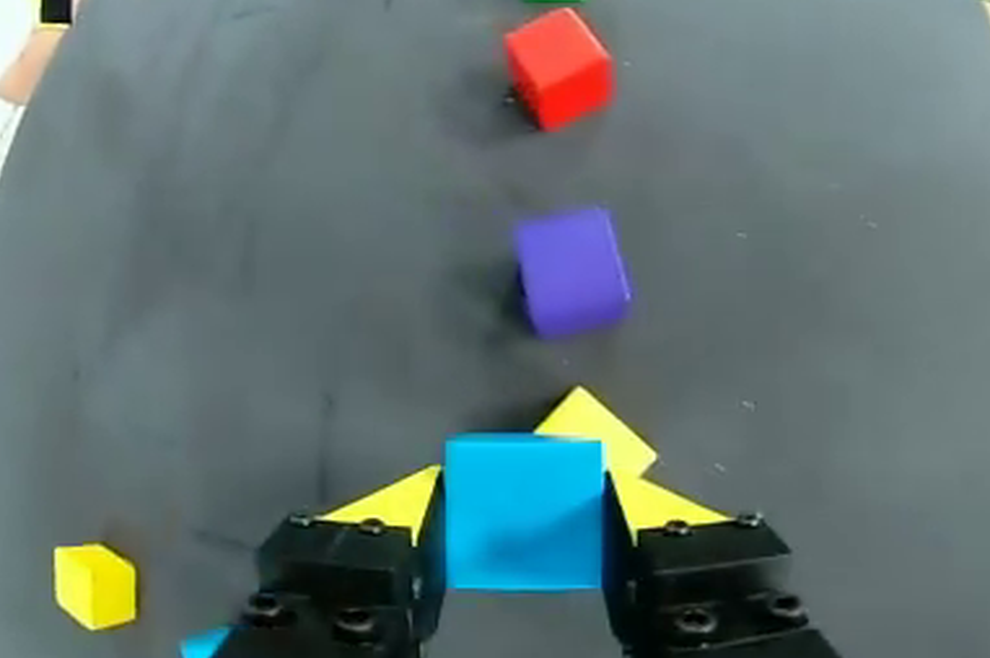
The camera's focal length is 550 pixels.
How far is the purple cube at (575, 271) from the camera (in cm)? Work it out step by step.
Physical size ≈ 3.2 cm
Endpoints: (519, 283), (623, 262)
Apparent size = √((623 - 519)² + (283 - 262)²) = 106 px
Distance = focal length × physical size / apparent size = 550 × 3.2 / 106 = 16.6 cm
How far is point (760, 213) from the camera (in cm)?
19.1
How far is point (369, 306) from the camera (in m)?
0.202
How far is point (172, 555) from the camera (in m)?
0.180
